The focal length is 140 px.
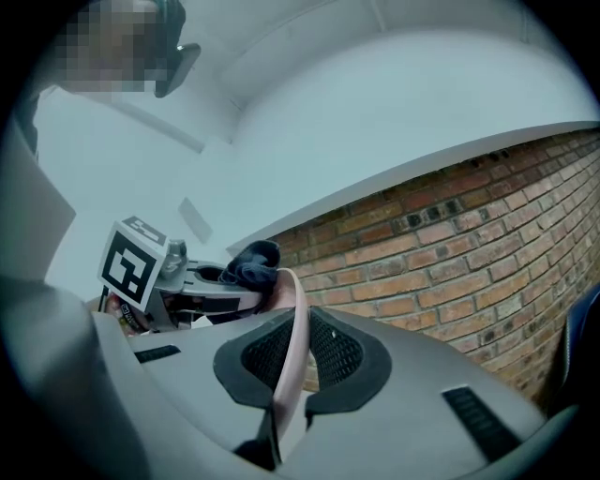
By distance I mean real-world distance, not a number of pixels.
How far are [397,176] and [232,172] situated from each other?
829mm

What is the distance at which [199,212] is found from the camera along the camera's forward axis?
23.02 inches

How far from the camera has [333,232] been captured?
1.677ft

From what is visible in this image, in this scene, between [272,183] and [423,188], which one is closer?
[423,188]

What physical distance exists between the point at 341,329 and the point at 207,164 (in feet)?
3.315

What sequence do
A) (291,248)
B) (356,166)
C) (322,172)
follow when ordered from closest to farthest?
(356,166)
(322,172)
(291,248)

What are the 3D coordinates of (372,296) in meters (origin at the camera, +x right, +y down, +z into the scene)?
(0.206, 0.174, 0.391)

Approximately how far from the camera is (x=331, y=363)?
7.3cm

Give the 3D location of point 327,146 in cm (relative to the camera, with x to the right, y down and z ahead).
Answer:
(7.3, -30.0, 40.8)

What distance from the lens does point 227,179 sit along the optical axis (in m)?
0.767

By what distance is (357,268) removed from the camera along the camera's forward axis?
437 millimetres

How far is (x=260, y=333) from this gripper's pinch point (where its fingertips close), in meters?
0.042

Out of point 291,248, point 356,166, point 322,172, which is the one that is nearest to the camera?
point 356,166

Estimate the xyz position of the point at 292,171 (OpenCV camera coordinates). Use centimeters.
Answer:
(-4.5, -24.0, 47.0)

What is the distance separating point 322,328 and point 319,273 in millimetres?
428

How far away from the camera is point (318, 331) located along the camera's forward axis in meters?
0.090

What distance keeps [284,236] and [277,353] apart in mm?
569

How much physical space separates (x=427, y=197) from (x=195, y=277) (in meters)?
0.584

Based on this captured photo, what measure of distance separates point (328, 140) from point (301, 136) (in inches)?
5.57

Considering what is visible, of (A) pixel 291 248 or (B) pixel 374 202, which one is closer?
(B) pixel 374 202

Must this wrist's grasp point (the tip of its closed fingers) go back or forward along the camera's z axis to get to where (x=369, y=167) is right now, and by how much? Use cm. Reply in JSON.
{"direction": "forward", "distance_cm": 21.9}

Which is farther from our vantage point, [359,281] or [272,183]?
[272,183]

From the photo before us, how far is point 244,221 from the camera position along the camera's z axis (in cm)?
56.3

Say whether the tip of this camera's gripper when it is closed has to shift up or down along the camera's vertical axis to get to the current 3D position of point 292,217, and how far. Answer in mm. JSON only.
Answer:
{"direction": "up", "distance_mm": 127}

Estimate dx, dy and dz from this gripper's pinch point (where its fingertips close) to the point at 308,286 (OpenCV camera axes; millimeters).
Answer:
(22, 124, 412)

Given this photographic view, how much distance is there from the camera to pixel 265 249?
0.176 m

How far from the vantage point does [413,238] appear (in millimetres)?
361
